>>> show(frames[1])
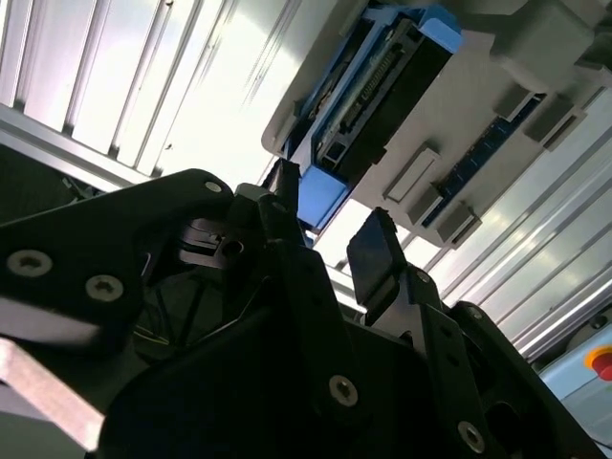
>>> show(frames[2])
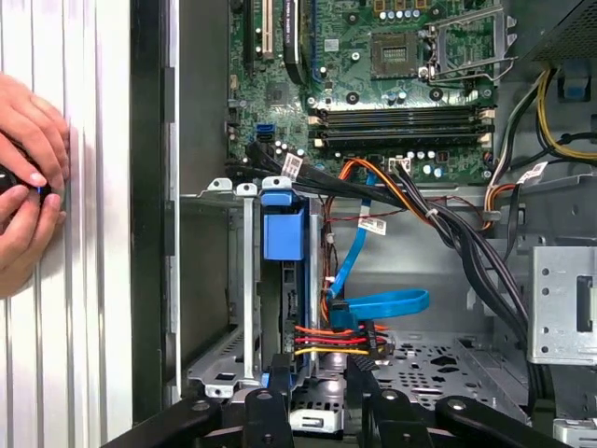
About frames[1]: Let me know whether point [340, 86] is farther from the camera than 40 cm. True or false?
False.
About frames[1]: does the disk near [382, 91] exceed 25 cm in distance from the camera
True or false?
False.
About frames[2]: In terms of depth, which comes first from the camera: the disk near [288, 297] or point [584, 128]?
Should be the disk near [288, 297].
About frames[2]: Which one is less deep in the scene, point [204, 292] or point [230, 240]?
Point [204, 292] sits closer.
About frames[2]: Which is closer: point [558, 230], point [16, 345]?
It looks like point [558, 230] is nearer.
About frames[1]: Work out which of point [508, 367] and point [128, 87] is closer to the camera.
Point [508, 367] is closer.
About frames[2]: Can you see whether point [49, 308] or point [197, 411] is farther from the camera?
Looks like point [49, 308].
